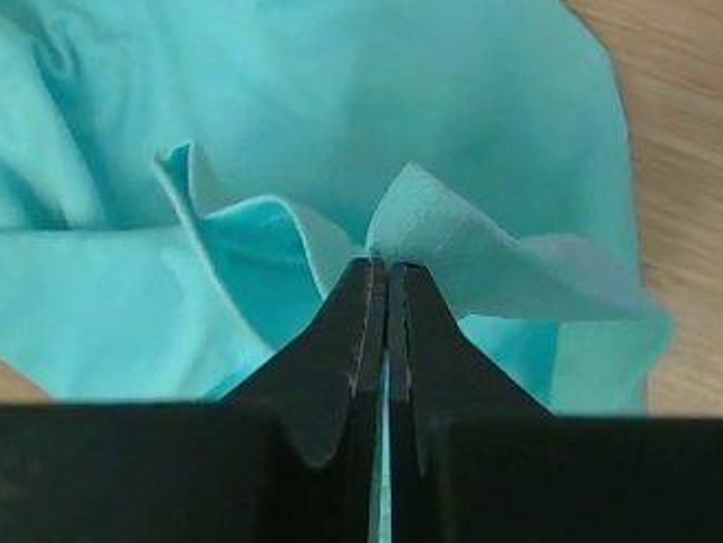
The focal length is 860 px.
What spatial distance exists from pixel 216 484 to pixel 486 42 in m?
0.317

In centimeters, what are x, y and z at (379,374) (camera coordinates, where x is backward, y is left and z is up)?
(-9.7, -0.2, -1.1)

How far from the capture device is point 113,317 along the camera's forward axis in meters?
0.390

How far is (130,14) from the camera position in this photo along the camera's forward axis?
0.375m

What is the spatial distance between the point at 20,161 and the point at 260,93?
11.7 cm

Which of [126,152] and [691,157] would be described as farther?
[126,152]

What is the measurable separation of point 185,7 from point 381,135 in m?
0.103

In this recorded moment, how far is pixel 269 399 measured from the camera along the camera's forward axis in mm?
87

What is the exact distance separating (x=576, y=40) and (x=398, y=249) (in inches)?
7.89

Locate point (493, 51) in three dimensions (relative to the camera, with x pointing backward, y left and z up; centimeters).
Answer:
(-33.2, -5.2, 8.7)

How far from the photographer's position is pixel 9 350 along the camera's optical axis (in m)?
0.412

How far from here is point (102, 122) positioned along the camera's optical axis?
389mm

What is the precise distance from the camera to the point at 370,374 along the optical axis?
0.313ft

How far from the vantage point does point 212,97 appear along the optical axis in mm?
372

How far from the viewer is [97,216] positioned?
384 mm

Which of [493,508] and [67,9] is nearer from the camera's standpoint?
[493,508]

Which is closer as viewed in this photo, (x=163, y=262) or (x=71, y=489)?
(x=71, y=489)

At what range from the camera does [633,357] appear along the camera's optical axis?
32.3 cm

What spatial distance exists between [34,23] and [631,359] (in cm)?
29.4

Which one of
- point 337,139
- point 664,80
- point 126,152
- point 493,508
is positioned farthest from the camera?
point 126,152

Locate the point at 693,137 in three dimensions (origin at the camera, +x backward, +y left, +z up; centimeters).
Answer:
(-31.6, -12.6, 5.1)

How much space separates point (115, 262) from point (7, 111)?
84mm

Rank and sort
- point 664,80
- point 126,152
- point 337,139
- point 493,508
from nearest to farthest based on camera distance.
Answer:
point 493,508 < point 664,80 < point 337,139 < point 126,152
